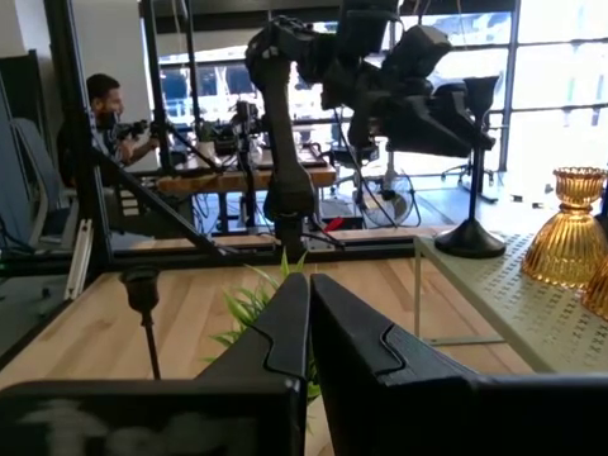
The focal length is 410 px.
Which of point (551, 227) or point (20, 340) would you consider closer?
point (551, 227)

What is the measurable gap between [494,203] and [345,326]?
409.2cm

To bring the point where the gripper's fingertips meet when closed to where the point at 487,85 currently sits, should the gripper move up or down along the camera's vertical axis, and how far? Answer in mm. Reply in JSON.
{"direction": "up", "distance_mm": 160}

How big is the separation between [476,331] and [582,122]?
4.63 m

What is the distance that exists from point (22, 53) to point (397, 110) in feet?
12.42

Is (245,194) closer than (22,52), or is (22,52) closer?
(245,194)

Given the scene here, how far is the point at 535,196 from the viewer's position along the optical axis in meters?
3.74

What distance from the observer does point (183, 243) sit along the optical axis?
845 millimetres

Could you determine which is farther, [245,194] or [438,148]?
[245,194]

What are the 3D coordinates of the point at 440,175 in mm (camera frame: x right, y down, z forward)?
(1294, -504, 4052)

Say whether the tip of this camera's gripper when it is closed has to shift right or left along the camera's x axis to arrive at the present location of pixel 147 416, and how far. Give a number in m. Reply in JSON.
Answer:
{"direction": "left", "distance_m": 0.017}

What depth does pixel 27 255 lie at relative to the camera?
0.78 m

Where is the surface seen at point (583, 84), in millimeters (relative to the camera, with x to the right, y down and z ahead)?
(2711, -1400, 4173)

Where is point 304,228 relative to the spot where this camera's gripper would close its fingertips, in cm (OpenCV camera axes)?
(-0.4, -1.7, 71.3)

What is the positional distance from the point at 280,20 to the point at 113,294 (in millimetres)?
522

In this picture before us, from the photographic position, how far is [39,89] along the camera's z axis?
323.3 centimetres

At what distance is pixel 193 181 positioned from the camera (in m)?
1.72

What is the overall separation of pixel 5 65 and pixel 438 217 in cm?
364.0

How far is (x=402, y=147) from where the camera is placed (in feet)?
1.40

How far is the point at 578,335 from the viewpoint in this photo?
0.27 metres

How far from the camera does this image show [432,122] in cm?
40.8

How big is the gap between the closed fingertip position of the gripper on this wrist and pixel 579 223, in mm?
331

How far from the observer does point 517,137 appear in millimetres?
4291

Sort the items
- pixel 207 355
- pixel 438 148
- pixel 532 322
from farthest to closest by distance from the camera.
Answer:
1. pixel 207 355
2. pixel 438 148
3. pixel 532 322

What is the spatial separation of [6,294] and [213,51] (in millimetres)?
2875

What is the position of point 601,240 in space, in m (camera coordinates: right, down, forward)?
(0.243, 0.010, 0.353)

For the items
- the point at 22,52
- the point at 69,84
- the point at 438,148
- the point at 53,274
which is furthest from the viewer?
the point at 22,52
